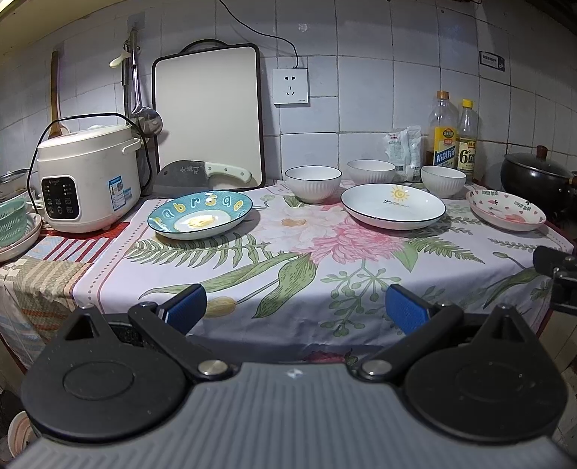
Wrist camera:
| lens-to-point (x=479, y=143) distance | 69.0 cm |
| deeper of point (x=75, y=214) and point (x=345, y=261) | Point (x=75, y=214) |
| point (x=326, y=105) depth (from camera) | 64.8 cm |
